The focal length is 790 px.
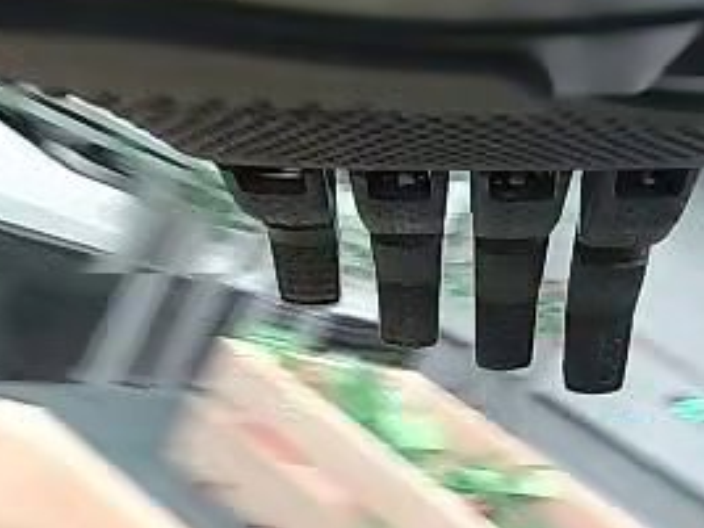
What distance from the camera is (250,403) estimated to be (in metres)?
0.739

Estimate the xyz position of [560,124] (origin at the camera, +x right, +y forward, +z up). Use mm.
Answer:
(20, 76, 13)

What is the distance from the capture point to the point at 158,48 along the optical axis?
2.43 inches

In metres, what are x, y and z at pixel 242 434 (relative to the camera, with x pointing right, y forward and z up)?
(-0.100, 0.735, -0.157)

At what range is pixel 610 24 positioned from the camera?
0.055 metres

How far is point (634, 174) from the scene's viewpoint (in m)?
0.116

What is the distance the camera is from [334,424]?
68.6 cm

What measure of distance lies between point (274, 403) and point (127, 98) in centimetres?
67.1

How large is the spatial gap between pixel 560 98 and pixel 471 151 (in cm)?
2.1

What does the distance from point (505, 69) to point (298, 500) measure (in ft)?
2.198

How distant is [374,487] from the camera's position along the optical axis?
65.5 cm

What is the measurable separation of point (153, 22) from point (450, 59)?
20mm

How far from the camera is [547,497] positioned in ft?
2.751

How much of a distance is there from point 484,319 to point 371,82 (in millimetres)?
115

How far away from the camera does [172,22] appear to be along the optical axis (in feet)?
0.194

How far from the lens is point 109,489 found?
41.7cm

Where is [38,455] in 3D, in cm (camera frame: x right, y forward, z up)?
(-16.7, 43.7, -10.4)
